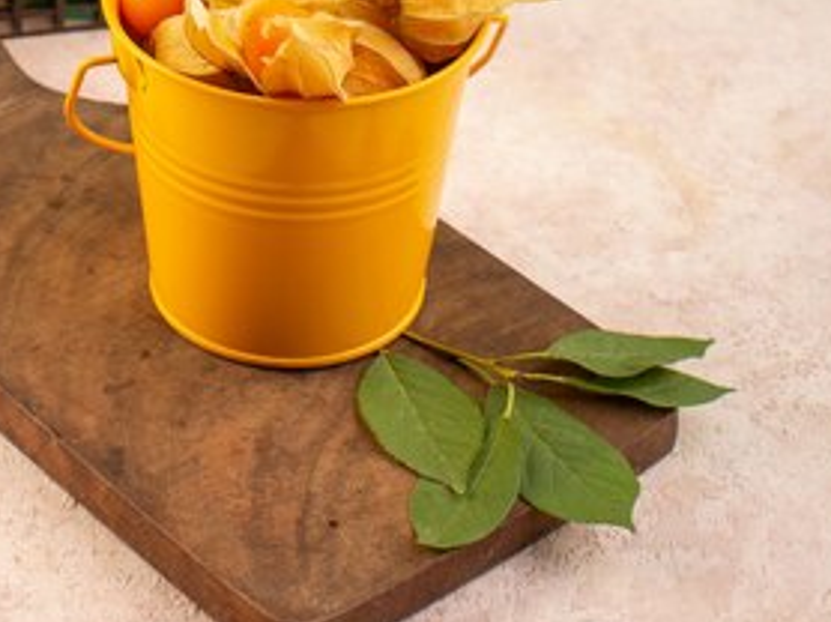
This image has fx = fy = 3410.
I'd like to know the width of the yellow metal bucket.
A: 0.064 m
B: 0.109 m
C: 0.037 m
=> B: 0.109 m
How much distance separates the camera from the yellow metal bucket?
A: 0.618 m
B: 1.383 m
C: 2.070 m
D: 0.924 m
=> D: 0.924 m
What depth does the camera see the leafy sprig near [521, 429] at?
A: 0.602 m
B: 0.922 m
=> B: 0.922 m
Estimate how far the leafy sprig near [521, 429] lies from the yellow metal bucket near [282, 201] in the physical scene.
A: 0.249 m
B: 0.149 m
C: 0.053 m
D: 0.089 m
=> D: 0.089 m
